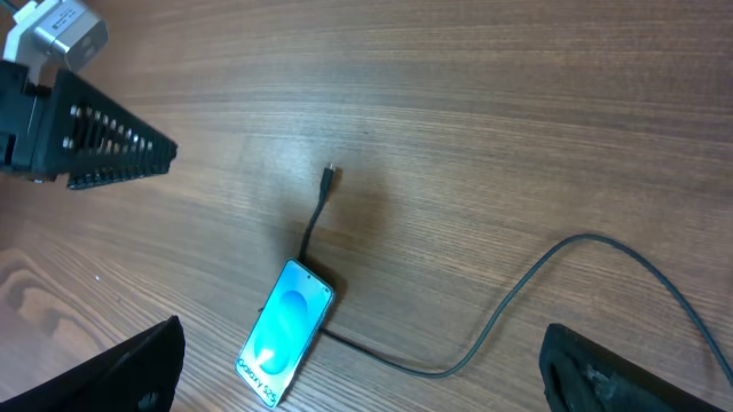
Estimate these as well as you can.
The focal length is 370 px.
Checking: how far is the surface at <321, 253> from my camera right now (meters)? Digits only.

0.397

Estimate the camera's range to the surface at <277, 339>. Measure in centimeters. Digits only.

38.0

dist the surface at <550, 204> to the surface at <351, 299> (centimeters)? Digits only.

20.3

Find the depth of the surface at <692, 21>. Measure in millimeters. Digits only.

292

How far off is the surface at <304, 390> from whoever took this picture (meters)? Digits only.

0.375

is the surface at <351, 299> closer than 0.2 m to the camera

No.

